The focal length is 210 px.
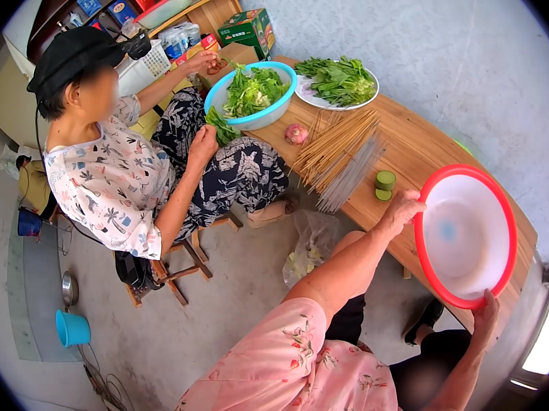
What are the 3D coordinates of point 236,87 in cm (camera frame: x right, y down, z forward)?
(-15.3, -48.0, 74.8)

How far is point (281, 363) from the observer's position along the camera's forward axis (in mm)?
169

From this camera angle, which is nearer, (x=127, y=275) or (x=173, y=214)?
(x=173, y=214)

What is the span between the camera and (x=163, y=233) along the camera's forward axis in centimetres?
45.7

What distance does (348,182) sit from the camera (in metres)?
0.598

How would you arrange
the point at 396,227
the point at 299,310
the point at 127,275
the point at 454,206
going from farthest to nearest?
1. the point at 127,275
2. the point at 454,206
3. the point at 396,227
4. the point at 299,310

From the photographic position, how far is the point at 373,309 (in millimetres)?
701

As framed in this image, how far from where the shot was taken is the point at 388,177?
21.01 inches

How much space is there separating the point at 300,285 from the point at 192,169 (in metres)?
0.375

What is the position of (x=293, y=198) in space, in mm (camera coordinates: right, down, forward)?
(82, -32, 931)

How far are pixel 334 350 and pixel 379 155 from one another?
560mm

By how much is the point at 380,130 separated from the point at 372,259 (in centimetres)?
50.2

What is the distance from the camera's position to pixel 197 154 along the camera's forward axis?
19.76 inches

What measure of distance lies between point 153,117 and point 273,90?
0.648m

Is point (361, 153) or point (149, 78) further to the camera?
point (149, 78)

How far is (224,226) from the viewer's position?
38.80 inches

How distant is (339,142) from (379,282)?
565 millimetres

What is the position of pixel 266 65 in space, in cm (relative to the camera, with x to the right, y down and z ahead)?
(-3.1, -60.0, 75.6)

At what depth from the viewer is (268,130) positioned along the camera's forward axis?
0.744 m

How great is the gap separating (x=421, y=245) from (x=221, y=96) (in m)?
0.889

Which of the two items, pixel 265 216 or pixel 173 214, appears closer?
pixel 173 214

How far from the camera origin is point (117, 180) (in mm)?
385

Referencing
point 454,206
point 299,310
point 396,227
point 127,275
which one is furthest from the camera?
point 127,275
